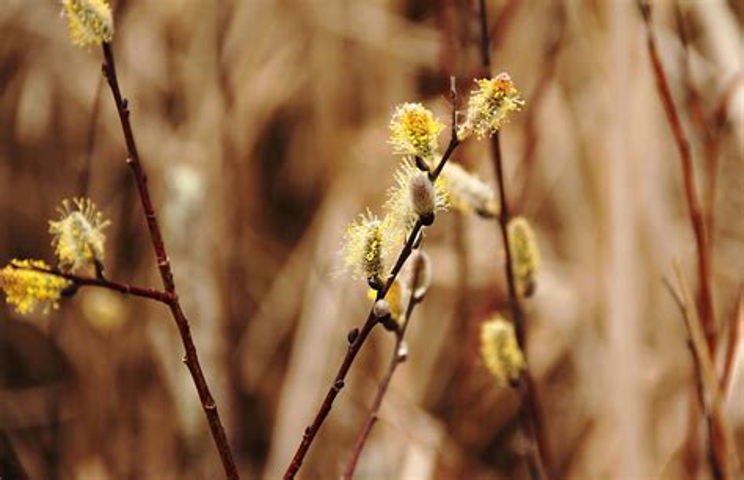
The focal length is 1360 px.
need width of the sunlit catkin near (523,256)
0.012 m
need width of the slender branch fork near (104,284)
0.003 m
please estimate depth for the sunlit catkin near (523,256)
0.585 m
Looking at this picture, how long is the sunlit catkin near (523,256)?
0.034 m
